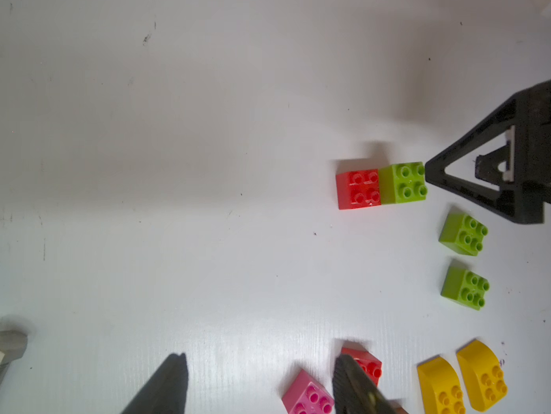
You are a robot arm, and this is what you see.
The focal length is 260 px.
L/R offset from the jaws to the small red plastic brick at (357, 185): 8.8 cm to the right
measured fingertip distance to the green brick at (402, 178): 20.1 cm
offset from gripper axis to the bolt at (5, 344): 17.1 cm to the left, then 6.3 cm down
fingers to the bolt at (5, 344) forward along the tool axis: 6.0 cm
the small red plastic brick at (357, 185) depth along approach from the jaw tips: 16.5 cm
